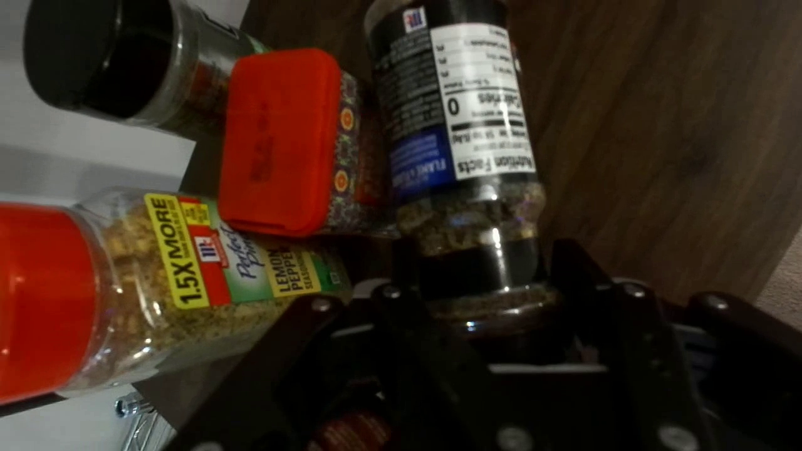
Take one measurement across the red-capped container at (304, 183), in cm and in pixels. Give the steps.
True span ≈ 6.4 cm
Opposite edges: (300, 50), (306, 235)
Span in pixels = √((306 − 300)² + (235 − 50)²) = 185 px
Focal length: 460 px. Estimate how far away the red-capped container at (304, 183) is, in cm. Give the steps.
Distance from the camera = focal length × true span ÷ span in pixels = 460 × 6.4 ÷ 185 = 15.9 cm
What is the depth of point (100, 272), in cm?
13.2
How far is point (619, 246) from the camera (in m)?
0.185
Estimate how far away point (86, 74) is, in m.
0.150
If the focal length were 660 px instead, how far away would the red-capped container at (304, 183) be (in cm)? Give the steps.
Distance from the camera = focal length × true span ÷ span in pixels = 660 × 6.4 ÷ 185 = 22.8 cm
